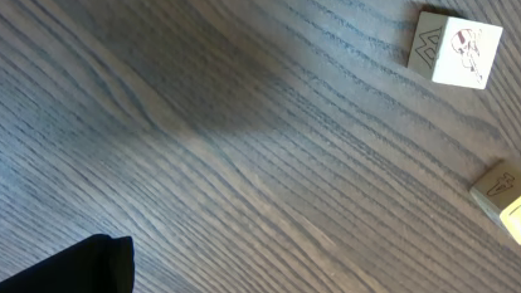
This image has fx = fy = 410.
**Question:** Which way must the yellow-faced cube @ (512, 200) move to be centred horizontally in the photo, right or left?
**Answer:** Left

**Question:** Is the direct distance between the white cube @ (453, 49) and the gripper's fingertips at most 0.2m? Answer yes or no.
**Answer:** Yes

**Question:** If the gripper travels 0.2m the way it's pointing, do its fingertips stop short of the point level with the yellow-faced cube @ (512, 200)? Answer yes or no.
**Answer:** No

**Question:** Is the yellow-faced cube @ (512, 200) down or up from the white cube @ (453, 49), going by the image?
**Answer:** Down

